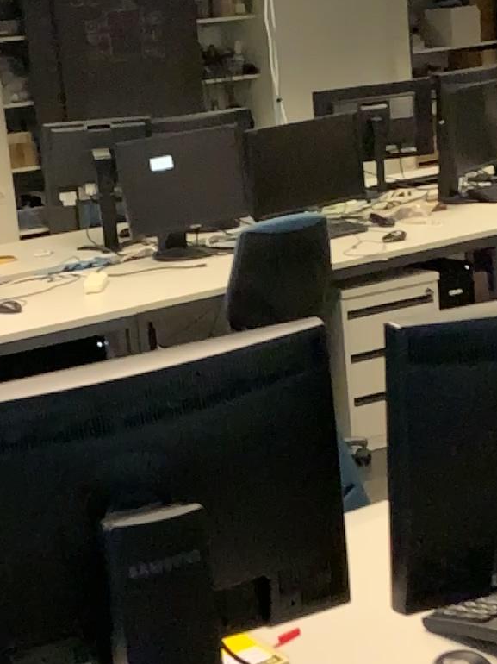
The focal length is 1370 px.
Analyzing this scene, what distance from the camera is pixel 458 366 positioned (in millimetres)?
1567

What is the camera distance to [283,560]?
1620 mm

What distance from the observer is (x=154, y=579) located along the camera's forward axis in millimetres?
1410

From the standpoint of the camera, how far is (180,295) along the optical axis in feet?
15.2

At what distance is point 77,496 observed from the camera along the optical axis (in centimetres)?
147

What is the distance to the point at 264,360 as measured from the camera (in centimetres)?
157

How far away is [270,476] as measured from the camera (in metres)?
1.58
